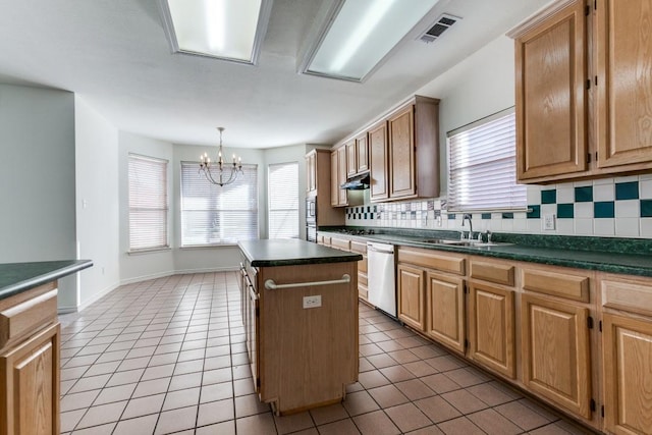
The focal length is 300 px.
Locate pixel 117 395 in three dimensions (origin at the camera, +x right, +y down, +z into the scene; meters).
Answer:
(-1.38, 1.18, 1.99)

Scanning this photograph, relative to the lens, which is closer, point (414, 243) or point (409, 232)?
point (414, 243)

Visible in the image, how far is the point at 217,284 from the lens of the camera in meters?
5.22

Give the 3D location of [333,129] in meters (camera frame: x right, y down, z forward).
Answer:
(0.14, -1.57, 5.39)

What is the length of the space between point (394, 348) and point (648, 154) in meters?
2.11

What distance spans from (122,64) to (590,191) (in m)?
4.17

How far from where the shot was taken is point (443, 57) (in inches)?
114

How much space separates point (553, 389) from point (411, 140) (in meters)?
2.51

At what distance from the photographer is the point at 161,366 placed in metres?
2.38

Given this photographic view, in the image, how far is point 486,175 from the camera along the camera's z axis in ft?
9.39

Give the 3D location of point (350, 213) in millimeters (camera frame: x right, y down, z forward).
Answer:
(474, -77, 5707)

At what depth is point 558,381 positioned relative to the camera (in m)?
1.63

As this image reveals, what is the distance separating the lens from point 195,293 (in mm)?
4621

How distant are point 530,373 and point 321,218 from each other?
4.24 meters

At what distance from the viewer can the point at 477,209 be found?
9.48 ft

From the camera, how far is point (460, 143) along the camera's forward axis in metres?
3.15

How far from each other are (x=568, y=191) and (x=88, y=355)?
4.05 meters

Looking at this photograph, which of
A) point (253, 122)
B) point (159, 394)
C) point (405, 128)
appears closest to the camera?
point (159, 394)

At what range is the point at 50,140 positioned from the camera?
359 centimetres

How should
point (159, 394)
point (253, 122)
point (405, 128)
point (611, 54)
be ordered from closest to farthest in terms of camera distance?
point (611, 54) < point (159, 394) < point (405, 128) < point (253, 122)

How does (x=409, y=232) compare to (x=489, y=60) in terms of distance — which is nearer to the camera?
(x=489, y=60)

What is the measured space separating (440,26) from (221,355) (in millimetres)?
3266

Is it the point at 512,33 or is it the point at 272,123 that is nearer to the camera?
the point at 512,33
